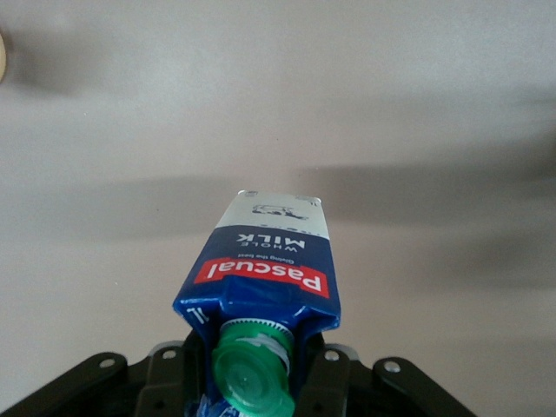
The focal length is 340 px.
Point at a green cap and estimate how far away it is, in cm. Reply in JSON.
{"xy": [252, 355], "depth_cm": 11.7}
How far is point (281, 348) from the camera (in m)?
0.12
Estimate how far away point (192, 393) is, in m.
0.12
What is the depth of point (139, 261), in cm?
52.9
